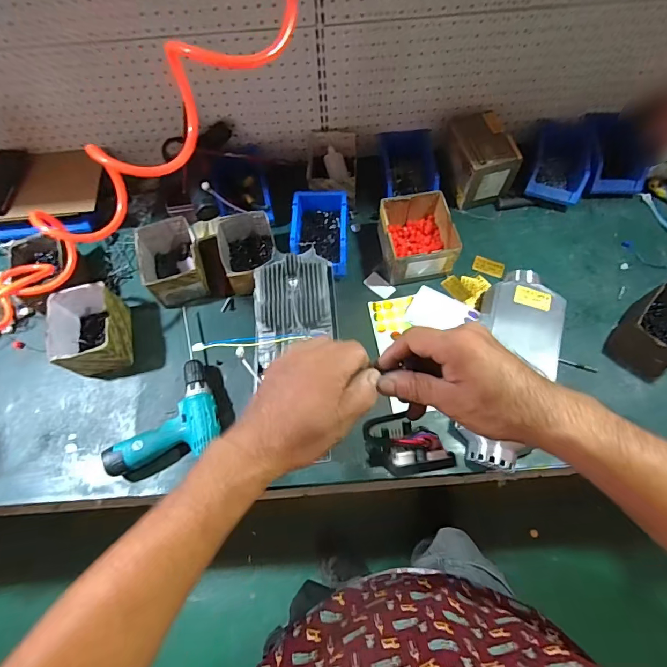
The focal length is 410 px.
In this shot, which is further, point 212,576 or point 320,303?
point 212,576

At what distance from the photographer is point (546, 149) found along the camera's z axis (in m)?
0.89

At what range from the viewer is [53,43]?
738mm

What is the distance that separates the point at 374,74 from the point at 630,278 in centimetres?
67.6

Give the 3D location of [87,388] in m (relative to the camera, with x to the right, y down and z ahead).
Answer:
(-0.483, 0.109, 0.798)

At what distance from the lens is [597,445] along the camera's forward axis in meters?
0.27

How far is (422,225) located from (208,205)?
45.8 centimetres

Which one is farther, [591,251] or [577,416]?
[591,251]

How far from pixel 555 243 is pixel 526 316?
266 millimetres

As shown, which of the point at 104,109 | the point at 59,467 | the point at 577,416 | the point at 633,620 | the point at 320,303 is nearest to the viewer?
the point at 577,416

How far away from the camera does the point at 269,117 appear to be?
0.89 metres

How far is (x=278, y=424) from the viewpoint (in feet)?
1.05

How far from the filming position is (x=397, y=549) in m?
1.34

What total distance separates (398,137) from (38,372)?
3.601 ft

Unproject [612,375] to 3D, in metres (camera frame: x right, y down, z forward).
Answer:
(0.535, 0.081, 0.780)

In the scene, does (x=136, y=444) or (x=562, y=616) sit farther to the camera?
(x=562, y=616)

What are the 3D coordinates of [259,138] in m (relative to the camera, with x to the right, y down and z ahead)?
(-0.169, -0.446, 0.928)

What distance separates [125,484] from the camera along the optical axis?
740 millimetres

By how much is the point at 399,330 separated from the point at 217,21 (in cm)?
64.6

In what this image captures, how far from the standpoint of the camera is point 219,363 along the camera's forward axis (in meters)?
0.81

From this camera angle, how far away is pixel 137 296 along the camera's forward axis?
891 mm

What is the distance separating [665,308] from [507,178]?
39.6cm

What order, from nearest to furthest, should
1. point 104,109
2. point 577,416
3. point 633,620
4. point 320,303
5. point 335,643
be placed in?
point 577,416
point 335,643
point 320,303
point 104,109
point 633,620
